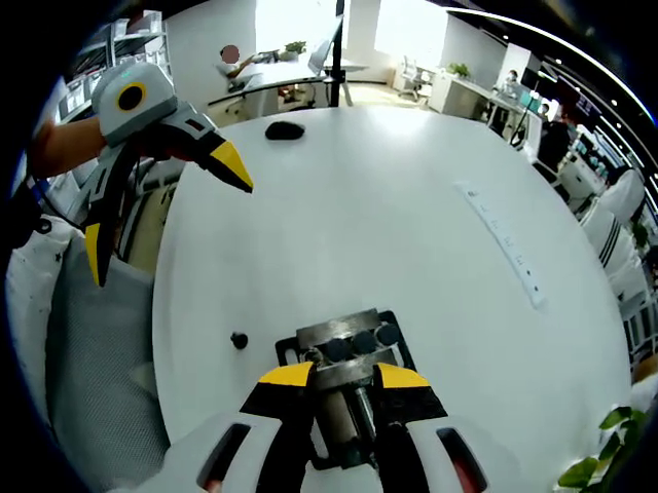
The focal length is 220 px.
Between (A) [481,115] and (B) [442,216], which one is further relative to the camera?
(A) [481,115]

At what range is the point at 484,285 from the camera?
273 mm

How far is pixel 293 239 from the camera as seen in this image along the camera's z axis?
0.292 meters

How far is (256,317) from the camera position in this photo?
233 mm

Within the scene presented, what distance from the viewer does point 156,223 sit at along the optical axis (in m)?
1.175

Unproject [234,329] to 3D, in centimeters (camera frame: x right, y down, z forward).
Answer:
(-12.1, 7.6, 22.4)

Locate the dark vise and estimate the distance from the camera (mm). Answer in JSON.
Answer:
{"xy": [397, 333], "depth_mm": 171}

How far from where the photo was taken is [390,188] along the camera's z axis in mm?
361

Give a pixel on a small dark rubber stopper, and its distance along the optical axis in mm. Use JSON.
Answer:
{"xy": [239, 340], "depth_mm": 208}

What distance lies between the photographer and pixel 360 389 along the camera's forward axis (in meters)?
0.169

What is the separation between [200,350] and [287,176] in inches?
12.30

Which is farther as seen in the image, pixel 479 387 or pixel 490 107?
pixel 490 107

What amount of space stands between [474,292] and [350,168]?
0.302m

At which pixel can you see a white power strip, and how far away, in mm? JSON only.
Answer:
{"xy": [505, 248], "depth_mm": 315}

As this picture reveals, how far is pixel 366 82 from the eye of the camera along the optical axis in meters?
3.365

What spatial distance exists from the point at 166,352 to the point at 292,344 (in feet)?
0.570

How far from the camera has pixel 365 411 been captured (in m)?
0.159

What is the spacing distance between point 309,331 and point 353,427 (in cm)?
10.2

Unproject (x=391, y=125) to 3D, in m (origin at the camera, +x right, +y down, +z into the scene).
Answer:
(0.145, -0.390, 0.518)

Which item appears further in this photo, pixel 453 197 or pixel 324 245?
pixel 453 197
